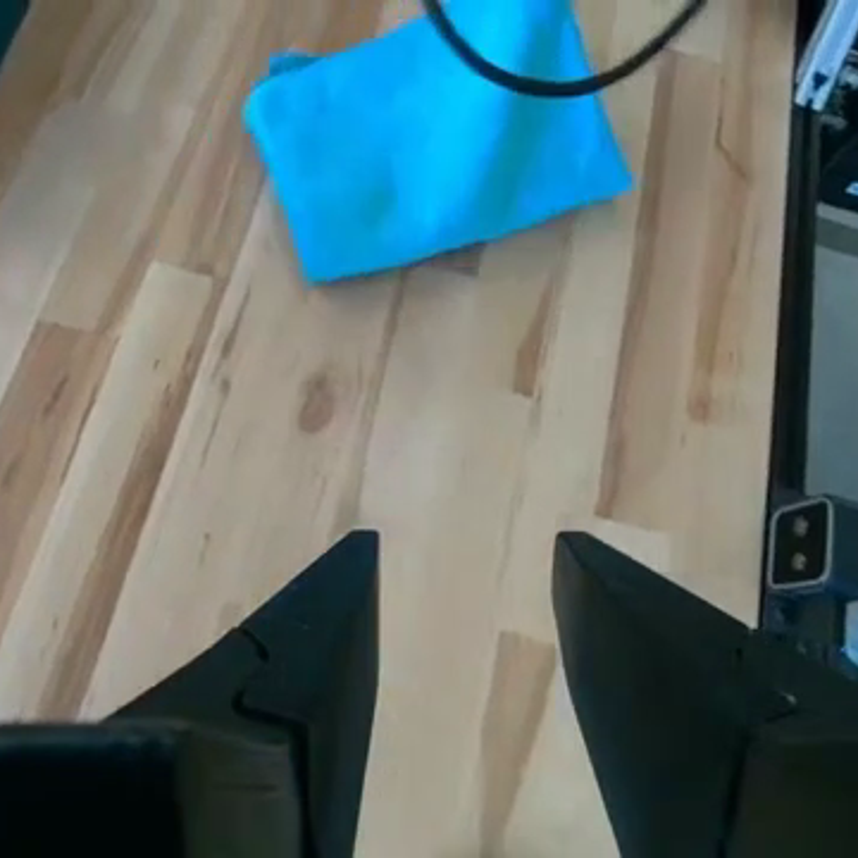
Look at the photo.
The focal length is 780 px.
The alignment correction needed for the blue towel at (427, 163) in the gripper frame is 0.1 centimetres left and 5.1 centimetres up.
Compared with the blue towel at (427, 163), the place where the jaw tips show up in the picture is lower.
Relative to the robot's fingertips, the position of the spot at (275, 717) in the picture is lower.
